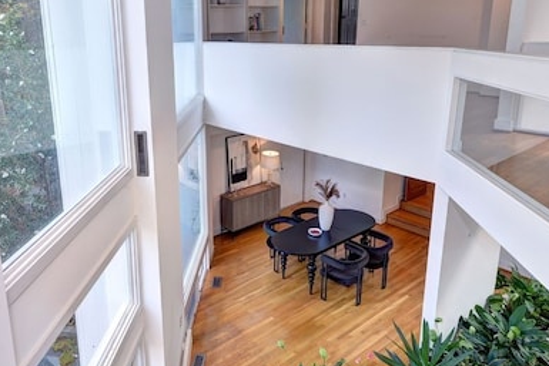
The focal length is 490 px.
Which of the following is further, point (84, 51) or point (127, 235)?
point (127, 235)

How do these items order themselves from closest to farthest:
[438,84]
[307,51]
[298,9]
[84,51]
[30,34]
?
[30,34]
[84,51]
[438,84]
[307,51]
[298,9]

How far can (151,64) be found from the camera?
3135 millimetres

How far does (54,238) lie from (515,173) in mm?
3072

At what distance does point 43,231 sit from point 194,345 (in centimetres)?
475

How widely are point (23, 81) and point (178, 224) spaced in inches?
95.2

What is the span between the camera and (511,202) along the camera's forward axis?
3446 mm

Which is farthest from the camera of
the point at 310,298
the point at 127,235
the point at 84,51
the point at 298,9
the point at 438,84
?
the point at 298,9

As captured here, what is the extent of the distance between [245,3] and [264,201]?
385 centimetres

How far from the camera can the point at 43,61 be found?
2040 millimetres

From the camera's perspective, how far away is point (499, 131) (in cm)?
388

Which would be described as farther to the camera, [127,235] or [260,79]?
[260,79]

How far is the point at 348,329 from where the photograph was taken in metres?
6.84

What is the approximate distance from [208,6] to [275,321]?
515 cm

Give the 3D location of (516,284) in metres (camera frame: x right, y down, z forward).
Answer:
(2.53, 1.07, 5.52)

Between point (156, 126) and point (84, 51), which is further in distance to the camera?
point (156, 126)

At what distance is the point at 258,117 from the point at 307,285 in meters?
2.85

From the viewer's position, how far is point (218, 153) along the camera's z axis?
367 inches

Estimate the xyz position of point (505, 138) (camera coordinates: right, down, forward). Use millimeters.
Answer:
(1657, -320, 3791)

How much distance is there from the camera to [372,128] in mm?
5530

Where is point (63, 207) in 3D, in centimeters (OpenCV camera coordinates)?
(-99, 11, 218)

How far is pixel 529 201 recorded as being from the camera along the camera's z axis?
3.30 metres

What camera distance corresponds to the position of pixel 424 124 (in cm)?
496
